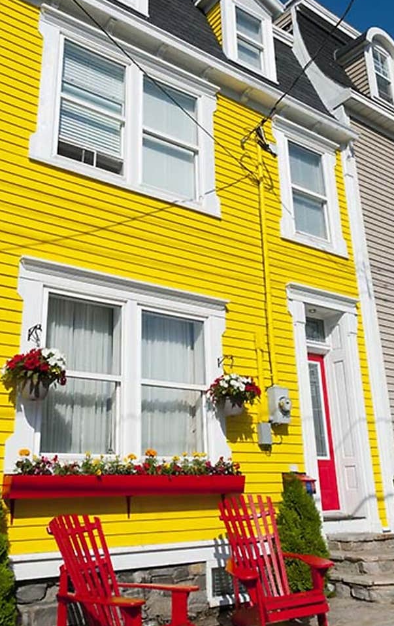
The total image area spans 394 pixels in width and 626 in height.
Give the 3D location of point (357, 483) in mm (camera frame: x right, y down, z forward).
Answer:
(2147, 2290, 7800)

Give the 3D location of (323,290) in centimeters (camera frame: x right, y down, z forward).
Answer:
(179, -33, 818)

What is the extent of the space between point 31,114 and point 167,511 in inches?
170

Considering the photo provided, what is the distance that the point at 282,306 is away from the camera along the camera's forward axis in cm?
757

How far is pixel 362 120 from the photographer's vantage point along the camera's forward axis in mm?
10356

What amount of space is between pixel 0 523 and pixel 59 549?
48 cm

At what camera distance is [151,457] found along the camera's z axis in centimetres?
552

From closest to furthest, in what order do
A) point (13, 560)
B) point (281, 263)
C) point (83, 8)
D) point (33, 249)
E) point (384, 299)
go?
point (13, 560)
point (33, 249)
point (83, 8)
point (281, 263)
point (384, 299)

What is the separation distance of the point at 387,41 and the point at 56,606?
11923 mm

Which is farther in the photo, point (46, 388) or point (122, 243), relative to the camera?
point (122, 243)

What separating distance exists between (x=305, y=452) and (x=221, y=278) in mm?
2384

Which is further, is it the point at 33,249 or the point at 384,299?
the point at 384,299

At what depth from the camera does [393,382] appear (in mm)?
8825

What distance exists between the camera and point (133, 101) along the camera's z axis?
6908 millimetres

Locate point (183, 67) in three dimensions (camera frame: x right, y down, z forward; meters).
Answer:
(-0.19, -3.30, 7.58)

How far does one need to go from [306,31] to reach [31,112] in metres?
7.32

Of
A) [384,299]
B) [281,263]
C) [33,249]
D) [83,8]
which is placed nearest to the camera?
[33,249]

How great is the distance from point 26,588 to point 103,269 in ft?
9.83

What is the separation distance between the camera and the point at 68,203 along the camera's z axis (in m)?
5.89

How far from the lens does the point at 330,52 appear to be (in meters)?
11.4

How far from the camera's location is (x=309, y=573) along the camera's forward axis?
5673mm

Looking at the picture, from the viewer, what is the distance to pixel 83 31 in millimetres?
6617

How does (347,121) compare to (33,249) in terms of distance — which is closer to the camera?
(33,249)
